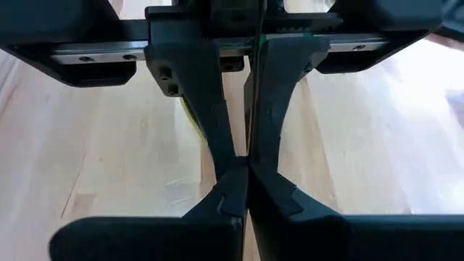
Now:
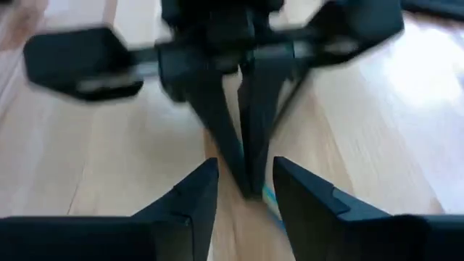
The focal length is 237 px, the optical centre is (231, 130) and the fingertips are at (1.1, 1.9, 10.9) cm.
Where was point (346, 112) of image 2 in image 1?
[338, 124]
